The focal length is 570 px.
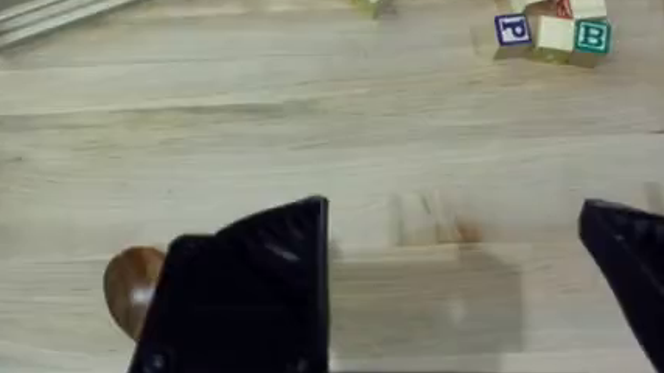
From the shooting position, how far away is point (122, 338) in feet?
1.58

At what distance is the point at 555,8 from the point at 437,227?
0.746ft

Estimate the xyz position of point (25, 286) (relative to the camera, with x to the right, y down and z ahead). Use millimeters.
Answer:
(-268, 88, 495)

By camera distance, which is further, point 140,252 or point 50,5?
point 50,5

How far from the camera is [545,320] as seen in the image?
0.47m

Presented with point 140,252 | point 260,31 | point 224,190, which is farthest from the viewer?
point 260,31

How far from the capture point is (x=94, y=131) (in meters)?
0.52

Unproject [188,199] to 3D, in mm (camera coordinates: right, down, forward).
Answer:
(-128, 12, 507)

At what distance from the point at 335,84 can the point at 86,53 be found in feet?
0.80

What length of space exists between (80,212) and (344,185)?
23.9cm

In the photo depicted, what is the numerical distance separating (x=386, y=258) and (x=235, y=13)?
10.87 inches

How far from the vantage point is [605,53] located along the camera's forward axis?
0.49 m

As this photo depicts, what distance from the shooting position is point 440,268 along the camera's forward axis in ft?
1.59

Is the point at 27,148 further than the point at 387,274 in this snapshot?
Yes

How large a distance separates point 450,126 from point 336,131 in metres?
0.10

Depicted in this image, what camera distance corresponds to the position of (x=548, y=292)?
0.48m

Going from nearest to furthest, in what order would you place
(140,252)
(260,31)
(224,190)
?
1. (140,252)
2. (224,190)
3. (260,31)

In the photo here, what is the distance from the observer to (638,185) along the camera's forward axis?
1.628 feet

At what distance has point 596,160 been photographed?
502 mm

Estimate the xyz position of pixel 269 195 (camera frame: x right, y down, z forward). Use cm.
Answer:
(-5.6, 0.8, 50.5)

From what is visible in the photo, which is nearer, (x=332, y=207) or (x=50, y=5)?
(x=332, y=207)

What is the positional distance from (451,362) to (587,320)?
118 millimetres

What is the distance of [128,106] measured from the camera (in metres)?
0.53
